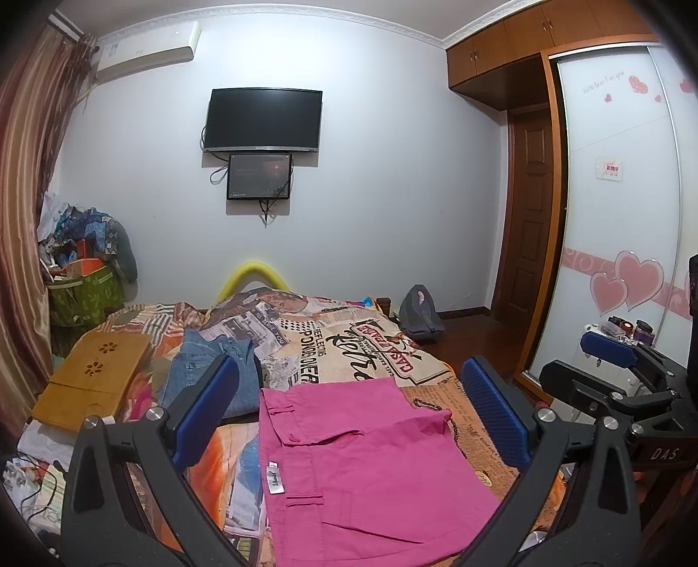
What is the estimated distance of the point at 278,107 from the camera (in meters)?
1.363

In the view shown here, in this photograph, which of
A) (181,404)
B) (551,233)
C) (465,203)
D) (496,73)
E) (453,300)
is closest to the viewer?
(181,404)

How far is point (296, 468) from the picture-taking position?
0.985 ft

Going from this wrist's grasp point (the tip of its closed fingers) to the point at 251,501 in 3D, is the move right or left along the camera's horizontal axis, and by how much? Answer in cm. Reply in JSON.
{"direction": "left", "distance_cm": 13.0}

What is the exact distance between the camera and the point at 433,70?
1.614 metres

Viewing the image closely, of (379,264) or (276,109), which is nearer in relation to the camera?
(276,109)

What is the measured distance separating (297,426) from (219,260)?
1.465m

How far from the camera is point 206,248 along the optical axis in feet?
5.057

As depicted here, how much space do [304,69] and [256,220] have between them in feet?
3.615

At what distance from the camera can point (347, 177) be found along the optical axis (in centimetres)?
170.0

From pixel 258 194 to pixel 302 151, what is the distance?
1.321 ft

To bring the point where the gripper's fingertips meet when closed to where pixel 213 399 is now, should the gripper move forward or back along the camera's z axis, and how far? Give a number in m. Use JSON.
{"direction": "back", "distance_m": 0.048}

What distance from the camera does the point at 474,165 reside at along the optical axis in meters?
1.970

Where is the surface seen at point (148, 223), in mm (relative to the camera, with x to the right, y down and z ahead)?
(-1317, -375, 1355)

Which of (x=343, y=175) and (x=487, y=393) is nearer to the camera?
(x=487, y=393)

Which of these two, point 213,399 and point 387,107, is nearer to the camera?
point 213,399

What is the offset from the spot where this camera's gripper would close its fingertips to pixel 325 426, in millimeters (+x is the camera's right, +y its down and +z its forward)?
(-43, 214, 279)

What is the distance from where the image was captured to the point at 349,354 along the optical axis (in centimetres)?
67.4

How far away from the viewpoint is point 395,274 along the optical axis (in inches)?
79.54

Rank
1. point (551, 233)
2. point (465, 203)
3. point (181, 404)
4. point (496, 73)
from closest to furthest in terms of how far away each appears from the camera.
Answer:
point (181, 404), point (551, 233), point (496, 73), point (465, 203)

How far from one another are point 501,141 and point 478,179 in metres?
0.540

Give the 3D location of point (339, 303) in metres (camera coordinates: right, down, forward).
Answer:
(-0.045, 0.092, 1.114)

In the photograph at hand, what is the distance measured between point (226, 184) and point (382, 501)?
171.6cm

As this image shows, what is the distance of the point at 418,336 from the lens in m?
1.781

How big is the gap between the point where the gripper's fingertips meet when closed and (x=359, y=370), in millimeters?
525

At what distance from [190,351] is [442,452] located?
0.578 meters

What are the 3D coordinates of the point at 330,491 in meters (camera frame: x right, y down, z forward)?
(-0.026, 0.266, 0.262)
